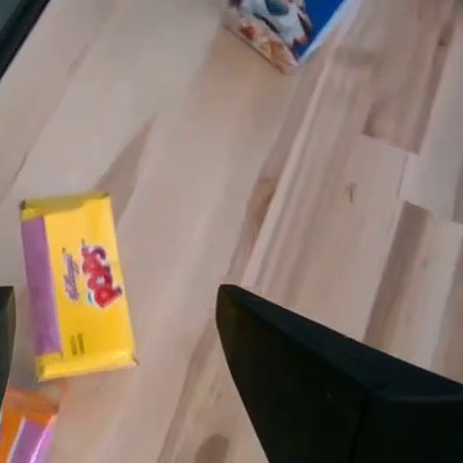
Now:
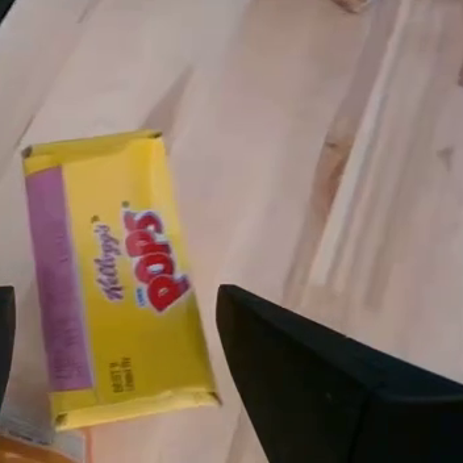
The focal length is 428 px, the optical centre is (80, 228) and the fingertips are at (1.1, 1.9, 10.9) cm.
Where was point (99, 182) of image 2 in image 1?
[67, 226]
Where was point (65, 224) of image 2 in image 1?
[45, 253]
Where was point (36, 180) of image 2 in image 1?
[27, 225]
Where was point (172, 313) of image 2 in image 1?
[110, 308]
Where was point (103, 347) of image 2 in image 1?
[66, 327]
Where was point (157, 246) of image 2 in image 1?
[101, 267]
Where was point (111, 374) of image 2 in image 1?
[71, 343]
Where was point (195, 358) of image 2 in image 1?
[123, 336]
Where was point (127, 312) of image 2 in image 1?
[81, 307]
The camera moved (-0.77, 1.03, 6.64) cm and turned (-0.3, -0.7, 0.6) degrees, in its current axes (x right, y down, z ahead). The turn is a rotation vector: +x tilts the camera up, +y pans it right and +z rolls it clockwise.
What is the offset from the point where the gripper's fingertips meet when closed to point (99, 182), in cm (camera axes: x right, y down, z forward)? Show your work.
In image 1: (67, 226)
Lens distortion: small
Without the rotation = (67, 226) rotated by (0.3, 0.7, -0.6) degrees = (72, 224)
Disparity in y = 224 - 182 = 42 px
Pixels from centre = 224 - 228 = -4 px
Depth = (focal length · move down - pixels from centre · move ahead) / disparity = (428 · 1.03 - (-4) · 6.64) / 42 = (440.84 - (-26.56)) / 42 = 467.4 / 42 = 11.1 cm
Right of the camera = (x - centre x) · depth / focal length = (99 - 80) · 11.1 / 428 = 0.5 cm
Down from the camera = (y - centre y) · depth / focal length = (182 - 228) · 11.1 / 428 = -1.2 cm
Offset = (right, down, depth) - fingertips = (0.5, -1.2, 11.1) - (1.1, 1.9, 10.9) = (-0.6, -3.1, 0.2) cm
If I closed now, would that point be between the fingertips? no
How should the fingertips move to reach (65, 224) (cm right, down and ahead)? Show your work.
In image 1: (45, 253)
Lens distortion: small
Without the rotation = (45, 253) rotated by (0.3, 0.7, -0.6) degrees = (51, 251)
Disparity in y = 251 - 224 = 27 px
Pixels from centre = 251 - 228 = 23 px
Depth = (focal length · move down - pixels from centre · move ahead) / disparity = (428 · 1.03 - 23 · 6.64) / 27 = (440.84 - 152.72) / 27 = 288.12 / 27 = 10.7 cm
Right of the camera = (x - centre x) · depth / focal length = (65 - 80) · 10.7 / 428 = -0.4 cm
Down from the camera = (y - centre y) · depth / focal length = (224 - 228) · 10.7 / 428 = -0.1 cm
Offset = (right, down, depth) - fingertips = (-0.4, -0.1, 10.7) - (1.1, 1.9, 10.9) = (-1.5, -2.0, -0.2) cm
If I closed now, would that point be between the fingertips? no
